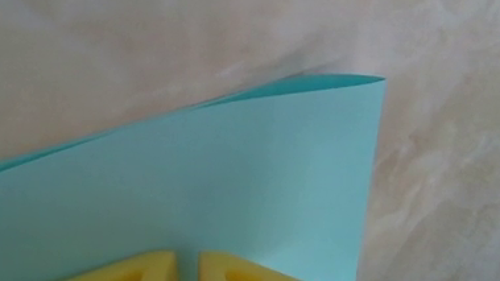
Query: In the eye-in-hand camera, how far vertically is the sheet @ (x=161, y=186) from the gripper's approach line? Report lengths in centimeters.
Result: 2.0 up
Query: Find the left/right offset of the sheet @ (x=161, y=186) relative to the tips of the gripper. Report lengths in centimeters.
Result: 0.4 left
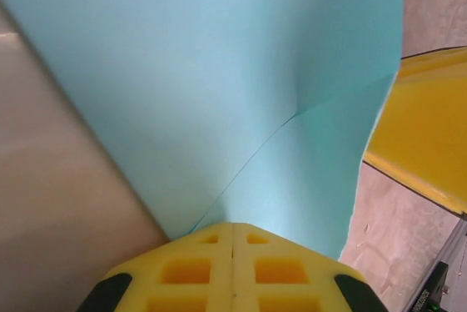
Query: In the eye-in-hand camera, how far vertically is the sheet @ (x=220, y=42) from the gripper's approach line? Report lengths in centimeters.
Result: 5.3 up
Query: Find the left/right offset of the sheet @ (x=220, y=42) relative to the tips of the gripper. Report lengths in centimeters.
Result: 0.3 left
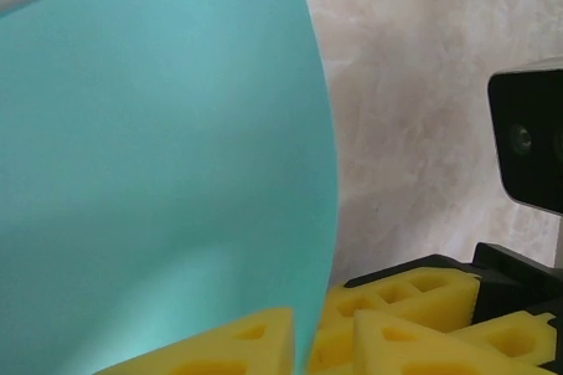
Query: In the eye-in-hand camera, how far vertically is the sheet @ (x=119, y=162) from the gripper's approach line? Report lengths in centimeters.
Result: 2.9 up
Query: Find the left/right offset of the sheet @ (x=119, y=162) relative to the tips of the gripper. Report lengths in centimeters.
Result: 4.0 left
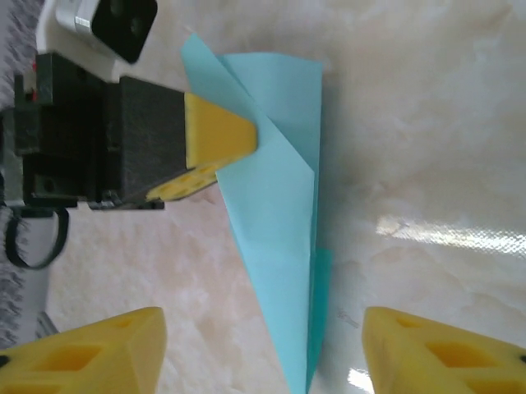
Query: Find the left/right offset of the plane @ (x=280, y=214) relative to the tips of the gripper. Report lengths in centimeters.
Result: 0.8 right
